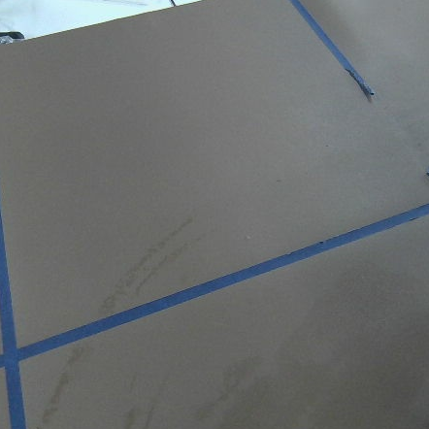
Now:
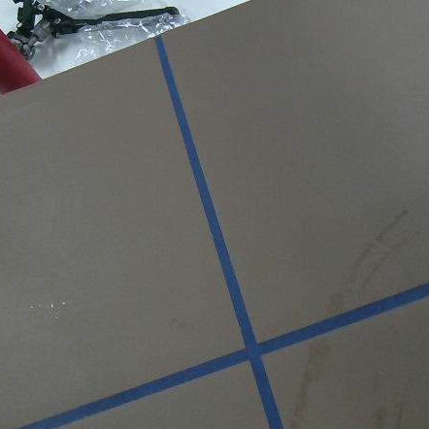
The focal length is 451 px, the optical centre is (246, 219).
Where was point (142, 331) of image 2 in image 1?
out of view
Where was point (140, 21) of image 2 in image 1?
out of view
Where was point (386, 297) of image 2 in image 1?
[158, 298]
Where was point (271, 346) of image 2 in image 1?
[31, 350]
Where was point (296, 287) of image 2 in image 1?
[70, 290]
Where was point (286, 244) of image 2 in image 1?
[69, 248]
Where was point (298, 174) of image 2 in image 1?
[94, 183]
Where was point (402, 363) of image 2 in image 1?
[162, 362]
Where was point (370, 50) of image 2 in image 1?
[182, 79]
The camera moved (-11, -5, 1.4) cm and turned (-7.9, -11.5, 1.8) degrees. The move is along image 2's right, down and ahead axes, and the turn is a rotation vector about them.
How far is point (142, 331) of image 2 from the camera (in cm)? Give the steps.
Match in image 1: out of view, so can't triangulate
Depth by eye ≈ 39.8 cm
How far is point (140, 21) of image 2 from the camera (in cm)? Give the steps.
Match in image 1: out of view, so can't triangulate
Depth by eye ≈ 68.6 cm
